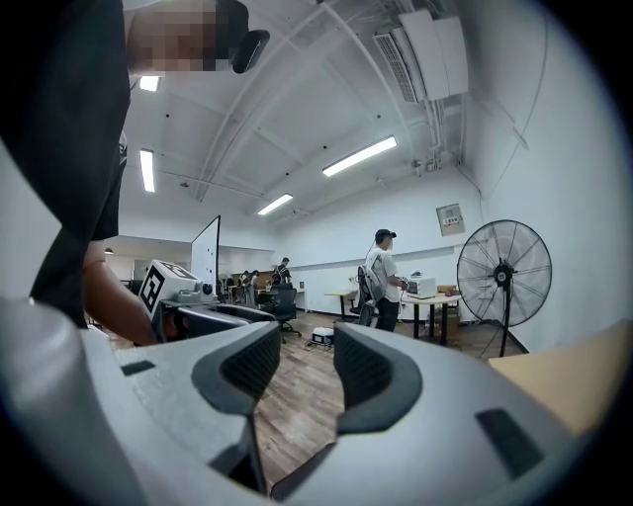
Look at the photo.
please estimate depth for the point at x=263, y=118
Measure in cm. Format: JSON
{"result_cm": 179.6}
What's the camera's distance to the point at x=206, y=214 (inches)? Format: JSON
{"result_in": 157.1}
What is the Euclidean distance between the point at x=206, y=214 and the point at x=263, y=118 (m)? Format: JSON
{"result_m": 3.378}
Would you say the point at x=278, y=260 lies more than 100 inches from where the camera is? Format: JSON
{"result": true}
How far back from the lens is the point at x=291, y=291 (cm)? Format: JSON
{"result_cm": 322.6}
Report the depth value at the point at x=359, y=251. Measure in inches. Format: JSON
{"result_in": 140.3}
